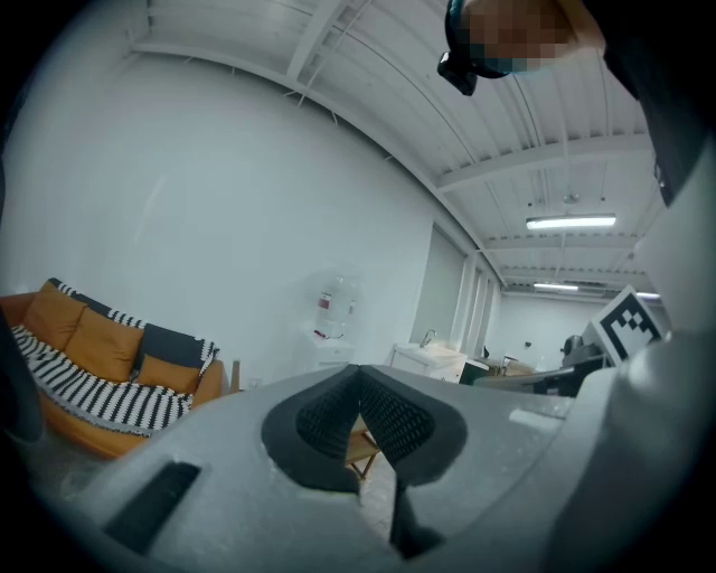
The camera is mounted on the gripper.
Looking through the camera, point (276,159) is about 103.6 centimeters away.
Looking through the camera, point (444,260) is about 275.2 centimeters away.
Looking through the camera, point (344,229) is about 139.6 centimeters away.
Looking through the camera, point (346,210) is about 139.6 centimeters away.
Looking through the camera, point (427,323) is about 248.9 centimeters away.
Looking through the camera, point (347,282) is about 116.8 centimeters away.
